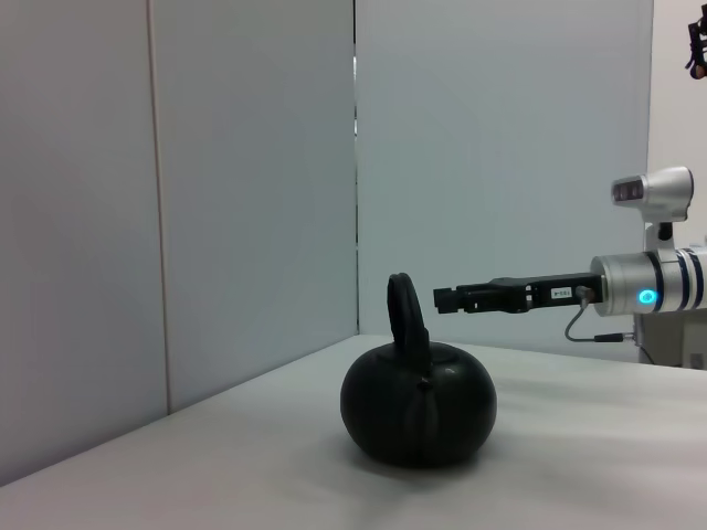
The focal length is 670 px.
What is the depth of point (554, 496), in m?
0.497
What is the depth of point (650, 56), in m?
0.812
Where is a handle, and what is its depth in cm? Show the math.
Position in the image: (411, 336)
Endpoints: (395, 275), (419, 371)
Size in the image = √((419 − 395)² + (371 − 275)²) = 99 px
Real size ≈ 8.1 cm
Depth = focal length × real size / size in the image = 670 × 8.1 / 99 = 54.8 cm
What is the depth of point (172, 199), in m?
0.673
